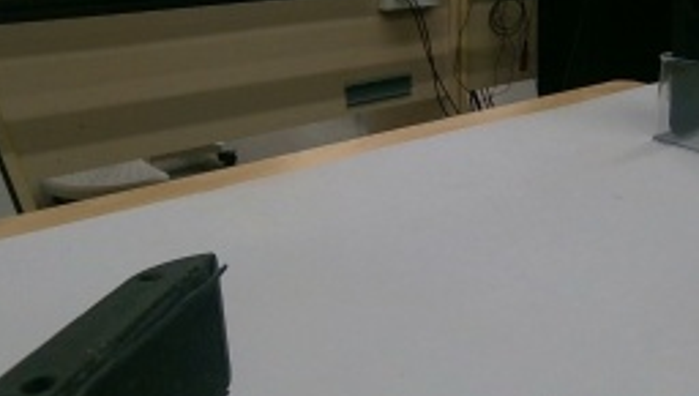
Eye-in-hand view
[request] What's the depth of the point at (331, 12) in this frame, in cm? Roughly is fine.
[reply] About 157 centimeters
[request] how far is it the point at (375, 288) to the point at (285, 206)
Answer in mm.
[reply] About 131 millimeters
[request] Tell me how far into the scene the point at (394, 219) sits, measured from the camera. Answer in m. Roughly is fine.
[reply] About 0.40 meters
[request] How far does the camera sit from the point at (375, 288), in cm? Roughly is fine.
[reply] About 32 centimeters
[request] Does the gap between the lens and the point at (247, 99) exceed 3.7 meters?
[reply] No
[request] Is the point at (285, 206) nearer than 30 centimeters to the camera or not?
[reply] No
